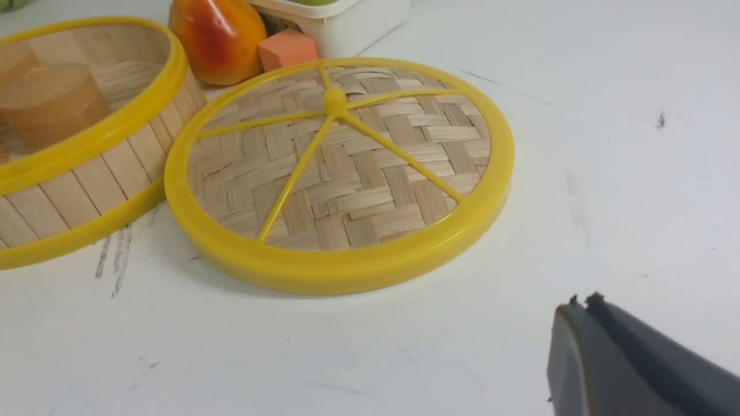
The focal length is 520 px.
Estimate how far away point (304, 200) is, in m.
0.29
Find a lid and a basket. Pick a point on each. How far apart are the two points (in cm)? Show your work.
Lid: at (341, 174), depth ≈ 29.8 cm
Basket: at (87, 174), depth ≈ 31.9 cm
Difference across the image ≈ 15.5 cm
Depth difference = 31.9 − 29.8 = 2.1 cm
Straight-line distance = √(difference across the image² + depth difference²) = √(15.5² + 2.1²) = 15.6 cm
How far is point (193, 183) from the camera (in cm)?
31.8
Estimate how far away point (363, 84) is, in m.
0.36
